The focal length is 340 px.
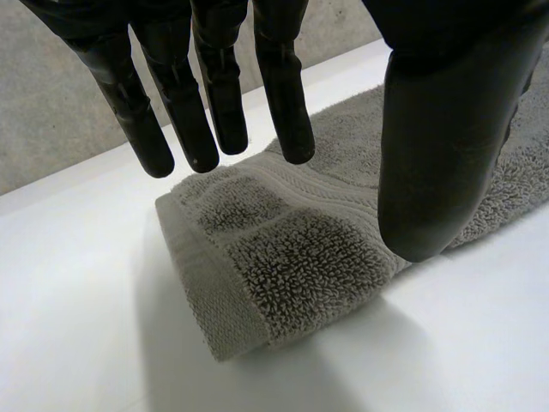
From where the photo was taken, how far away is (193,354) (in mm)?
218

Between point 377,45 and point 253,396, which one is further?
point 377,45

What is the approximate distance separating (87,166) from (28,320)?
0.333 m

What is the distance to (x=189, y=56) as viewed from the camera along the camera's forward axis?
1.951ft

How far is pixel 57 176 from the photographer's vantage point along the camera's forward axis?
0.548m

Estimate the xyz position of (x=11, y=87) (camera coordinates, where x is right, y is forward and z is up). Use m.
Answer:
(-0.399, 0.506, 0.184)

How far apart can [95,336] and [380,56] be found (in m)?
0.656

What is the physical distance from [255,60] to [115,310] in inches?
21.04

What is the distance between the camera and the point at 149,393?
202 mm

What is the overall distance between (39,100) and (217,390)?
547 millimetres

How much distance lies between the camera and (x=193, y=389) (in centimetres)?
20.1

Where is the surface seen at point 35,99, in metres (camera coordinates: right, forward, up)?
(-0.376, 0.523, 0.172)

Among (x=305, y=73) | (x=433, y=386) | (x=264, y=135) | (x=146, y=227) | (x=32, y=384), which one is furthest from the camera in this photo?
(x=305, y=73)

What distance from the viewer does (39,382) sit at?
0.220m

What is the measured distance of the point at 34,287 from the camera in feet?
0.975

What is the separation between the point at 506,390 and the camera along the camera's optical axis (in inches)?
6.39

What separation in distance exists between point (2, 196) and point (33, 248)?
0.264 m

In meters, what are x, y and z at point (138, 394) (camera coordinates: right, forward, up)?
(-0.083, 0.203, -0.113)

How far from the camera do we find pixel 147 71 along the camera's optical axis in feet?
1.884

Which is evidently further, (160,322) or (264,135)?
(264,135)

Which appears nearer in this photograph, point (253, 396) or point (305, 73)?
point (253, 396)

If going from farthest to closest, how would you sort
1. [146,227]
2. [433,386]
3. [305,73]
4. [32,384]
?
[305,73], [146,227], [32,384], [433,386]

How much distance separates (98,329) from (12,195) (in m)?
0.411
